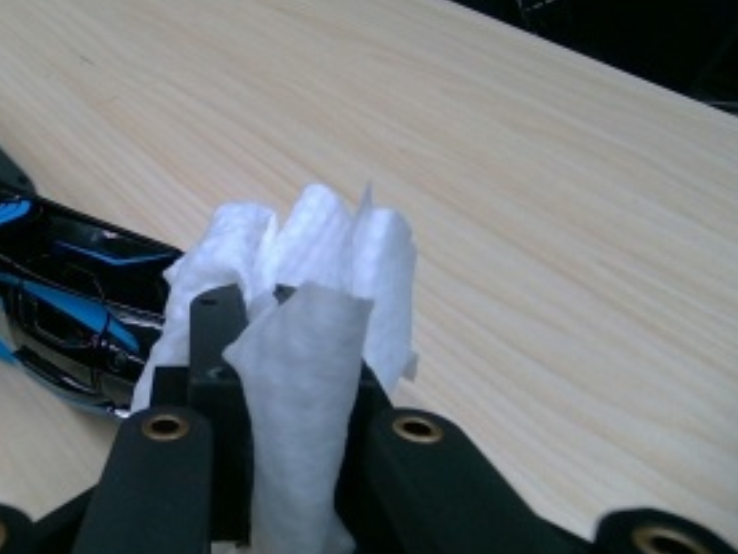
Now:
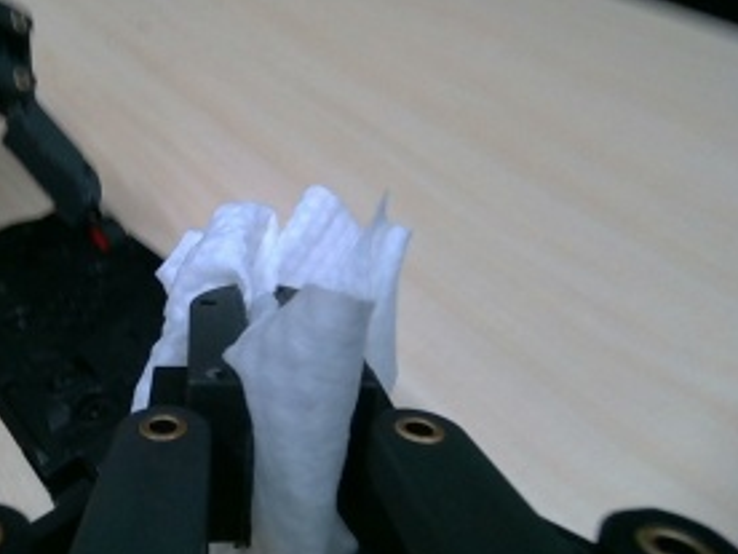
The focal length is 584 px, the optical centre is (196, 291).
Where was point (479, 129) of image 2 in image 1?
[421, 173]
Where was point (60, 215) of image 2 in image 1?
moved
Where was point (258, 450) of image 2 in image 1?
on the gripper
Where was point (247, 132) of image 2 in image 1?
[190, 173]
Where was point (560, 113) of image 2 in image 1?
[497, 158]
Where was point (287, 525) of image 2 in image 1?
moved
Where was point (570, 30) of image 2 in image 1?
[505, 75]
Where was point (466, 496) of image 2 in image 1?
on the gripper
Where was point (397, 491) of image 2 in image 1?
on the gripper
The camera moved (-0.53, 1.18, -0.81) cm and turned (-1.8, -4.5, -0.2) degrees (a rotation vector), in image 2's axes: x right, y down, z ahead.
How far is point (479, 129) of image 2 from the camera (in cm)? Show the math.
Same point in image 1: (421, 173)
Lens distortion: small
Corrected for the turn = (421, 173) rotated by (1.8, 4.5, 0.2) degrees = (478, 150)
Shift in y = 150 - 129 = 21 px
Pixels from centre = 150 - 291 = -141 px
Depth = (focal length * move down - pixels from centre * move ahead) / shift = (584 * 1.18 - (-141) * (-0.81)) / 21 = (689.12 - 114.21) / 21 = 574.91 / 21 = 27.4 cm
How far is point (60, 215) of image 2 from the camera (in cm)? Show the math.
Same point in image 1: it moved, so can't triangulate
Estimated depth ≈ 20.8 cm
